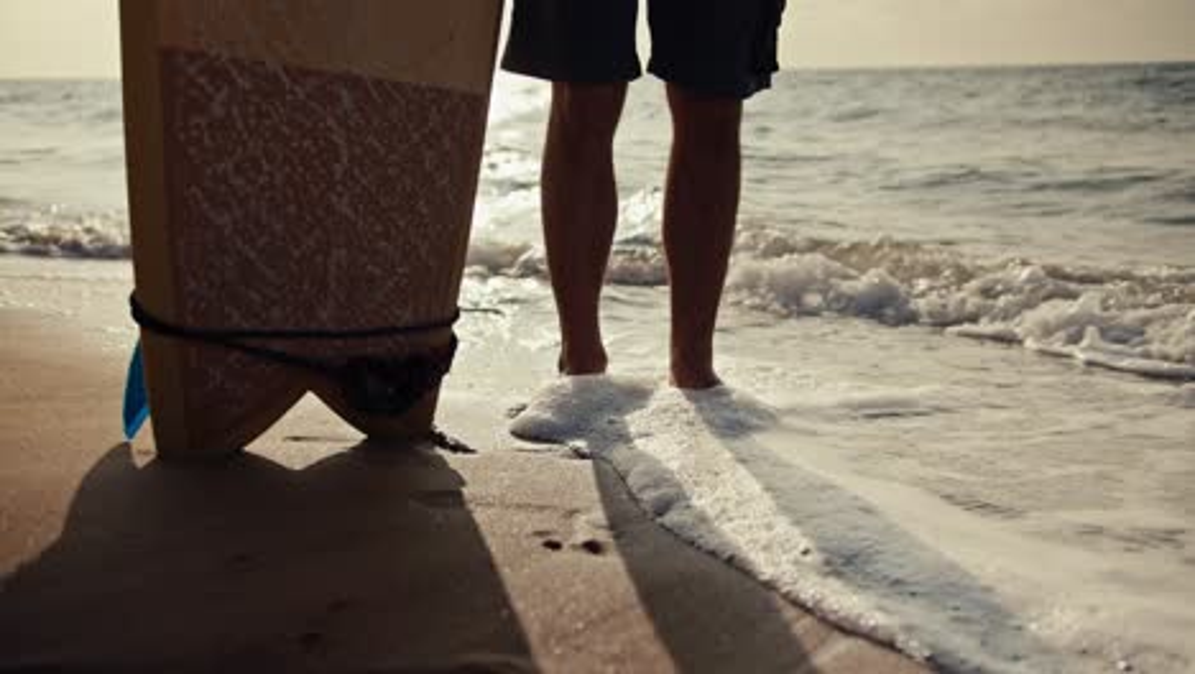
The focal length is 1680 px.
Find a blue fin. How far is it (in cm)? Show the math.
Location: (136, 394)
Edge pixels: (131, 437), (139, 343)
Apparent size = √((139 − 131)² + (437 − 343)²) = 94 px
Actual size ≈ 11.5 cm
Distance = focal length × actual size ÷ apparent size = 1680 × 11.5 ÷ 94 = 205.5 cm
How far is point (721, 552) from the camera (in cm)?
178.5
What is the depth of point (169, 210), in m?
1.881
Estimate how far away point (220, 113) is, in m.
1.881
